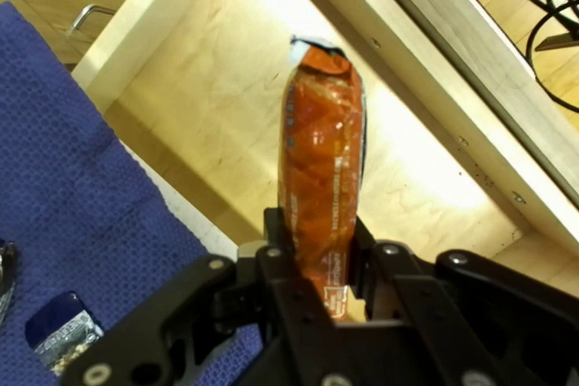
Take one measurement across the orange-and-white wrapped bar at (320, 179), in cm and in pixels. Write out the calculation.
Real size ~ 2.9 cm
Opposite edges: (278, 176), (361, 182)
Size in the image = sqrt((361 - 278)**2 + (182 - 176)**2) = 83 px
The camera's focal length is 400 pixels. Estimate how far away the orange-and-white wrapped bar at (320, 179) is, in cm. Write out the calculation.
Distance from the camera = focal length * real size / size in the image = 400 * 2.9 / 83 = 14.0 cm
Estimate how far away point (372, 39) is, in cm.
28.8
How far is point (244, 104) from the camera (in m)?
0.344
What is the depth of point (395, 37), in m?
0.236
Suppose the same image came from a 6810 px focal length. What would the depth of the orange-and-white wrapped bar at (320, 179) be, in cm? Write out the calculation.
Distance from the camera = focal length * real size / size in the image = 6810 * 2.9 / 83 = 237.9 cm
